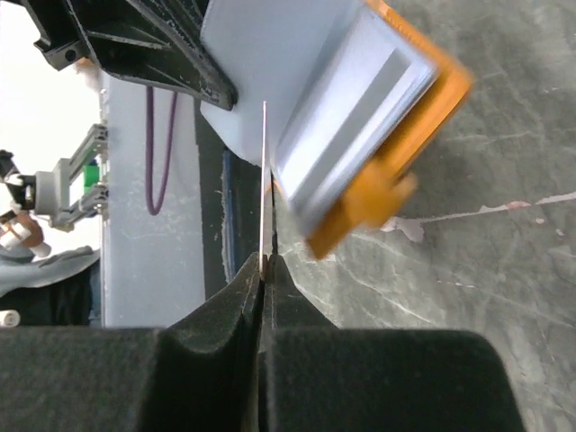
Give me the range from the camera to the surface at [542, 58]. Report lengths in mm.
Answer: 177
please estimate depth for the surface at [288, 409]
Report lengths in mm.
Answer: 29
The card holder @ [380, 180] — depth (mm)?
Answer: 151
The surface at [568, 144] to the card holder @ [380, 180], how far (mm)?
Answer: 89
Which is farther out, the surface at [218, 199] or the surface at [568, 144]?
Answer: surface at [218, 199]
